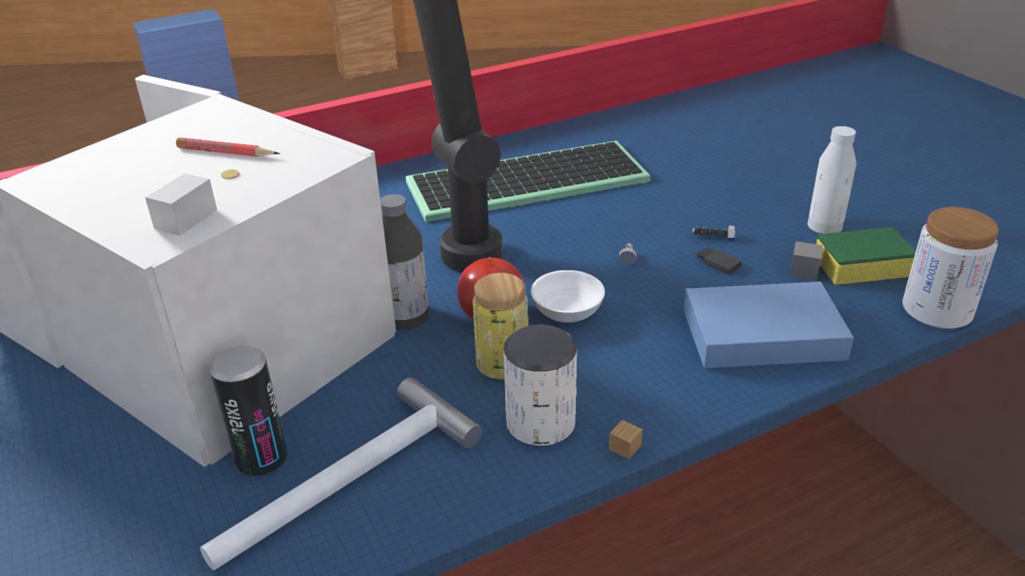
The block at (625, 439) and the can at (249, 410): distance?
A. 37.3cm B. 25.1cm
A
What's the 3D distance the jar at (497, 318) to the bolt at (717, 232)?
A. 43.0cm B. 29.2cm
A
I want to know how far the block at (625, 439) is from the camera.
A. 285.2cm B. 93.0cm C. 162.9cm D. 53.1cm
B
